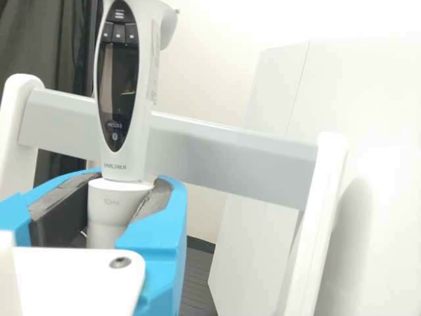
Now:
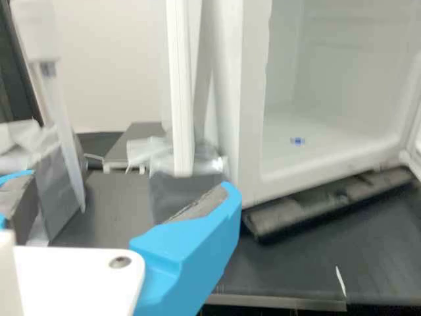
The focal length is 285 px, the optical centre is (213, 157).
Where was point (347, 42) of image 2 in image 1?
out of view
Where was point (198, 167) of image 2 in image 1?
out of view
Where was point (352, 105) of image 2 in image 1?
out of view
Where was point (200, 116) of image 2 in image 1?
out of view
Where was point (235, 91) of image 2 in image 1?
out of view
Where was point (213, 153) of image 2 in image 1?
out of view
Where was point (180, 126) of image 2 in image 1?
out of view
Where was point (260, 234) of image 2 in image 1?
out of view
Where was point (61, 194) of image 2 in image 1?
out of view
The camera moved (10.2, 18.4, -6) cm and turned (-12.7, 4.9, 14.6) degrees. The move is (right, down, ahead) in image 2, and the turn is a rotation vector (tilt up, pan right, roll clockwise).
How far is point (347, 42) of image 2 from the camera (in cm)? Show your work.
Match in image 1: out of view, so can't triangulate
Estimated depth ≈ 50.3 cm
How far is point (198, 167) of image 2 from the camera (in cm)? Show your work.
Match in image 1: out of view, so can't triangulate
Estimated depth ≈ 33.4 cm
